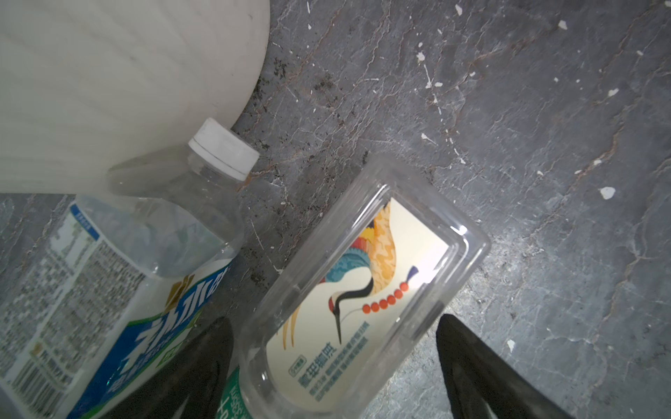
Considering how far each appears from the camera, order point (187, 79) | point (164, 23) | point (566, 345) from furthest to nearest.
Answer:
point (566, 345) > point (187, 79) > point (164, 23)

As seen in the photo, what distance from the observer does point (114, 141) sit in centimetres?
10.0

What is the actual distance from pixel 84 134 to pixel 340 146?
4.59 inches

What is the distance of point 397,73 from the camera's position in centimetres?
15.0

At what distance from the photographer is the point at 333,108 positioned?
152mm

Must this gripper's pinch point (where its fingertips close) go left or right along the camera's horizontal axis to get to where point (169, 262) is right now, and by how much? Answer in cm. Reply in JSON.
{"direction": "left", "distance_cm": 6.4}

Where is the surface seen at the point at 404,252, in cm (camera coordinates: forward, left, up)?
(8.5, -2.5, -1.8)

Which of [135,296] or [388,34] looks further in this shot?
[388,34]

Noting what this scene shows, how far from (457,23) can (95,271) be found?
0.727 ft

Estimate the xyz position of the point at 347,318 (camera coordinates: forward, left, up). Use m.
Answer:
(0.084, -0.004, -0.040)

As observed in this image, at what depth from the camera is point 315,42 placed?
0.156 m

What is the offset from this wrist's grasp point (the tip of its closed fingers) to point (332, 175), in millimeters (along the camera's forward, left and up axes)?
(55, 1, 65)

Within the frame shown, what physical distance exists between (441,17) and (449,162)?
0.088 m

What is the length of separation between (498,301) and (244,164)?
0.157 metres

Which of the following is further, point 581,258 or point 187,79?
point 581,258

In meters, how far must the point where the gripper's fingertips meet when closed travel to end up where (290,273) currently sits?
0.061

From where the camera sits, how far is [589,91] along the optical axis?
139 millimetres

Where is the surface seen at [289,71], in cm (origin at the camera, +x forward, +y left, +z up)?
(15.7, 3.1, 7.9)

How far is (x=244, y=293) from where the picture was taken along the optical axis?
15.0 centimetres

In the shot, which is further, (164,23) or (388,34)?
(388,34)

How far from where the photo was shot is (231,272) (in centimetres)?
15.1

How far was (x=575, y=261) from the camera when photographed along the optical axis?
0.133 metres

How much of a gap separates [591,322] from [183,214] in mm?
217

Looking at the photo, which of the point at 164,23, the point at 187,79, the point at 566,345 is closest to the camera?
the point at 164,23

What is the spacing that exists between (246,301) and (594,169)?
0.723ft

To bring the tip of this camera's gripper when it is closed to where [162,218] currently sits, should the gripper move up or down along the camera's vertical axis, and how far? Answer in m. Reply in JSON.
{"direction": "up", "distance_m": 0.043}

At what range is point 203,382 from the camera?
0.269 ft
